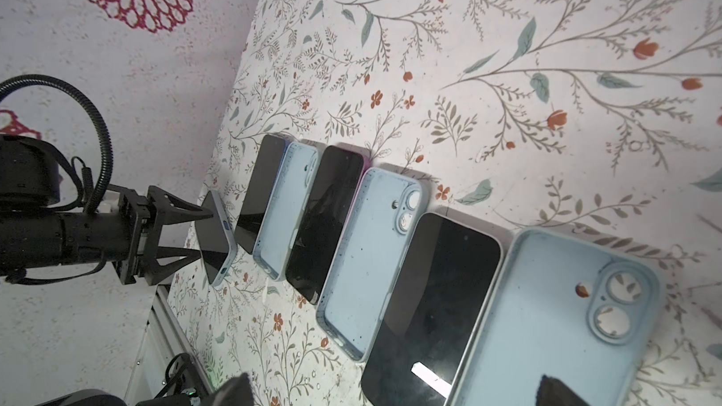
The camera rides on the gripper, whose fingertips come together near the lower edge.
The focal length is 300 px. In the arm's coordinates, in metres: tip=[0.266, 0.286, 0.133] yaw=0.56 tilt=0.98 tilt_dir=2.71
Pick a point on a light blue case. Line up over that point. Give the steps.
Light blue case: pixel (542, 336)
Where the gripper would land: (512, 360)
Offset right in the image: about 0.019 m
Offset up in the image: about 0.013 m
Image right, in the arm's axes = (cos(yaw), sin(yaw)) = (cos(0.56), sin(0.56)) = (0.847, 0.531)
Image up, in the arm's axes = (-sin(yaw), cos(yaw)) = (-0.531, 0.847)
Move = offset right * image right + offset up * image up = 0.019 * (0.847, 0.531) + 0.013 * (-0.531, 0.847) = (0.009, 0.021) m
Goal = tip + move = (0.266, 0.286) + (0.009, 0.021) = (0.275, 0.307) m
Length of the move = sqrt(0.009^2 + 0.021^2) = 0.023 m
Lined up before the move (within 0.02 m)? 0.023 >= 0.02, so no
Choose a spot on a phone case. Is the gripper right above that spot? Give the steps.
Phone case: pixel (273, 245)
Where the gripper would land: (512, 360)
Offset right in the image: about -0.271 m
Offset up in the image: about 0.106 m
Image right, in the arm's axes = (cos(yaw), sin(yaw)) = (cos(0.56), sin(0.56)) = (0.847, 0.531)
Image up, in the arm's axes = (-sin(yaw), cos(yaw)) = (-0.531, 0.847)
Move = offset right * image right + offset up * image up = -0.271 * (0.847, 0.531) + 0.106 * (-0.531, 0.847) = (-0.286, -0.054) m
Goal = tip + move = (0.266, 0.286) + (-0.286, -0.054) = (-0.020, 0.232) m
Length of the move = sqrt((-0.286)^2 + (-0.054)^2) = 0.291 m
Lined up (within 0.02 m)? 0.291 >= 0.02, so no
